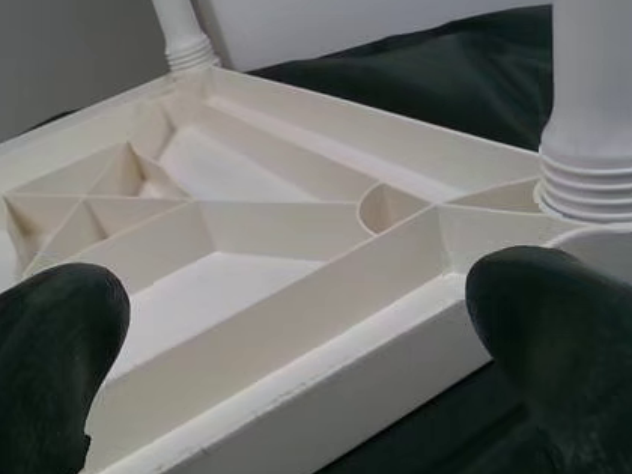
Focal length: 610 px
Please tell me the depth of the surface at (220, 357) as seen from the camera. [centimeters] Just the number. 20.0
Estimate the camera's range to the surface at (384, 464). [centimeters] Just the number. 19.8
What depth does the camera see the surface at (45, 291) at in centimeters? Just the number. 7.8
